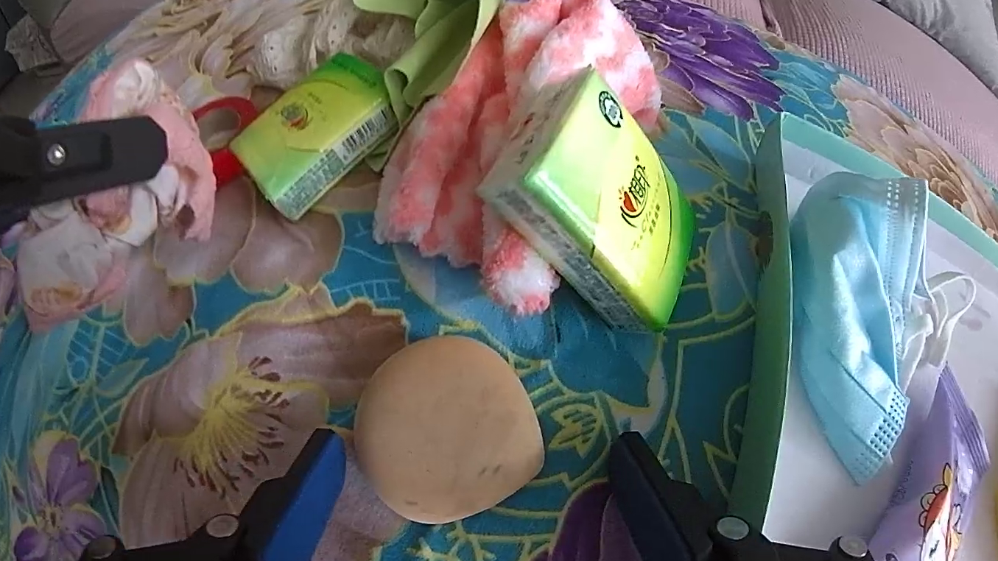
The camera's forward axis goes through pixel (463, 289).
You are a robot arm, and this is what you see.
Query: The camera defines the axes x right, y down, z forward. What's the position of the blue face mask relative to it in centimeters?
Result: (11.0, -1.0, 9.9)
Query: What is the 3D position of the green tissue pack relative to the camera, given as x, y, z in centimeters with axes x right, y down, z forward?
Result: (-5.6, -6.5, 14.8)
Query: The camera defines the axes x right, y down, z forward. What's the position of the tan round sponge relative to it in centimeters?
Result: (-0.5, 3.0, 10.9)
